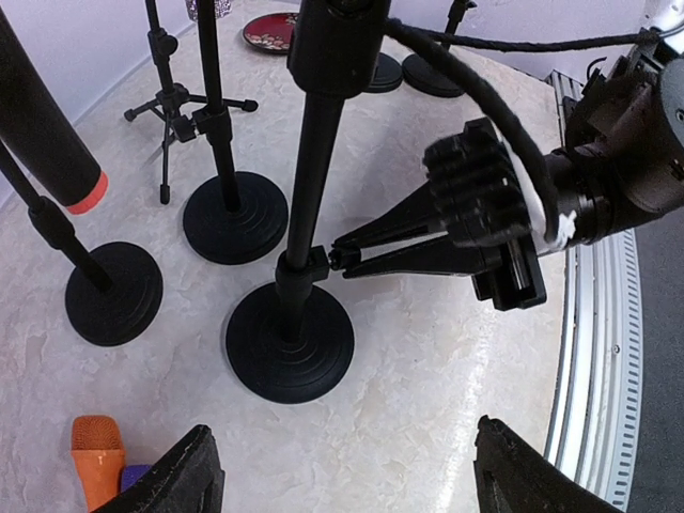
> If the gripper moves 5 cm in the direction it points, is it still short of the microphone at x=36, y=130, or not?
Yes.
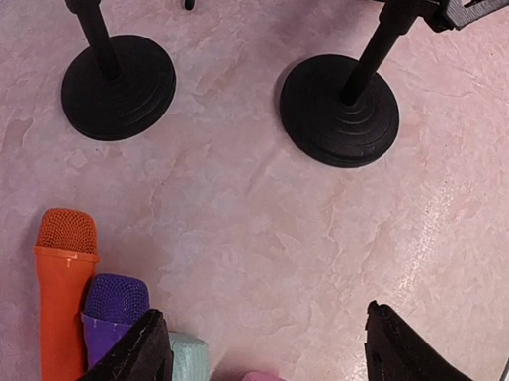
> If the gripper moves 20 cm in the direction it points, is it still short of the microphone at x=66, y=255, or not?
No.
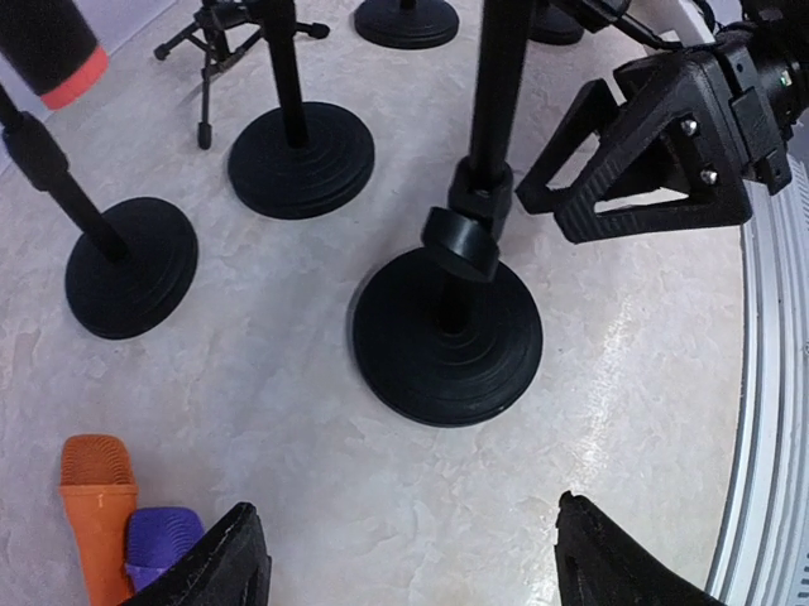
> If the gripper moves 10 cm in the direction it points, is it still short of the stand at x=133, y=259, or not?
Yes.
